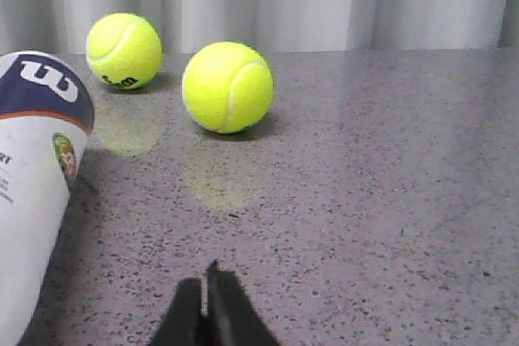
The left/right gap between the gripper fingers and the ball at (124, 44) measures 0.069 meters left.
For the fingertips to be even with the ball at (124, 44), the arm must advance 0.387 meters.
